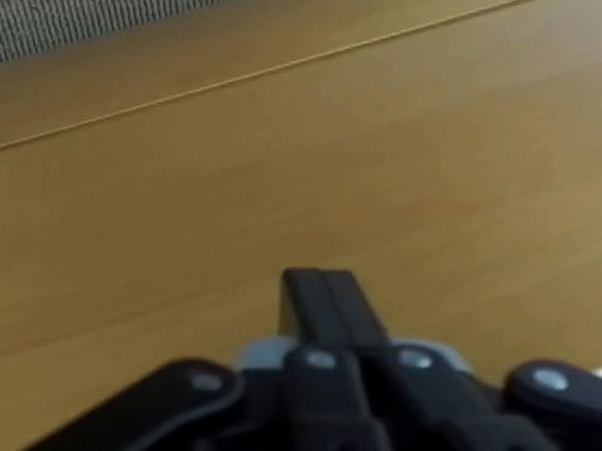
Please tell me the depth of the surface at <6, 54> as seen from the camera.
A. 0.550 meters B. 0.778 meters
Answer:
B. 0.778 meters
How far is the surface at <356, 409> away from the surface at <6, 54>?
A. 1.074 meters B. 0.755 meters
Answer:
B. 0.755 meters
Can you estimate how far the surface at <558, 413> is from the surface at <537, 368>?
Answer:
0.012 meters.
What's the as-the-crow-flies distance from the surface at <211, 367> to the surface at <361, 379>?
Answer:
0.023 meters.
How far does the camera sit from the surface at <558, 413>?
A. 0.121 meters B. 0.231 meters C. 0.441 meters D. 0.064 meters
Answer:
A. 0.121 meters
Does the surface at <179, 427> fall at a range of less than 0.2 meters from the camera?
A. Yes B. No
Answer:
A. Yes
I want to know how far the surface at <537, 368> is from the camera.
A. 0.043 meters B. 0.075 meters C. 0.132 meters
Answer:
C. 0.132 meters
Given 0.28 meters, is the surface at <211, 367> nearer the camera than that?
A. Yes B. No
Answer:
A. Yes
